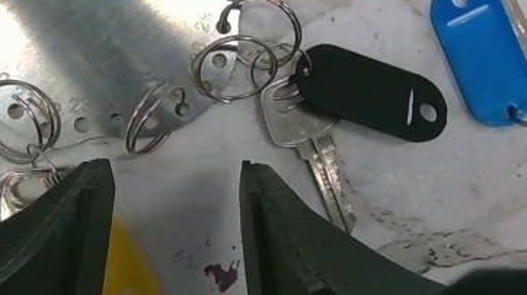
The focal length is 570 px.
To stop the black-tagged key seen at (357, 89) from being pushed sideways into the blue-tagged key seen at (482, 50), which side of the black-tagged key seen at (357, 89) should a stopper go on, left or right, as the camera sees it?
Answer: Right
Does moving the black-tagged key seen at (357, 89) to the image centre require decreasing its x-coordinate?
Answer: Yes
